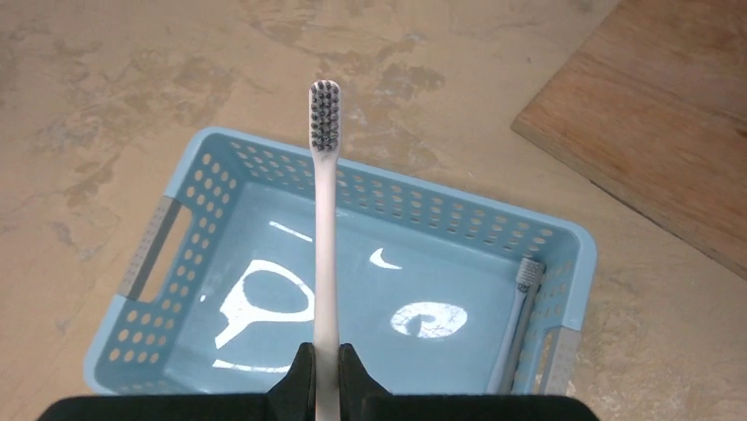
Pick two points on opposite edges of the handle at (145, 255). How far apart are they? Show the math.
True size ≈ 7.8 cm
Edges: (126, 297), (172, 199)
Size in pixels = sqrt((172 - 126)^2 + (297 - 199)^2) = 108 px
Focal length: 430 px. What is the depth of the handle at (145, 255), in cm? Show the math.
Distance = focal length * true size / size in pixels = 430 * 7.8 / 108 = 31.1 cm
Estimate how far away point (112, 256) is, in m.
0.41
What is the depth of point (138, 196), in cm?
42.8
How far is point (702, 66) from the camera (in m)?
0.35
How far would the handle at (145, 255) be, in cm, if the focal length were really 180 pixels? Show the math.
Distance = focal length * true size / size in pixels = 180 * 7.8 / 108 = 13.0 cm
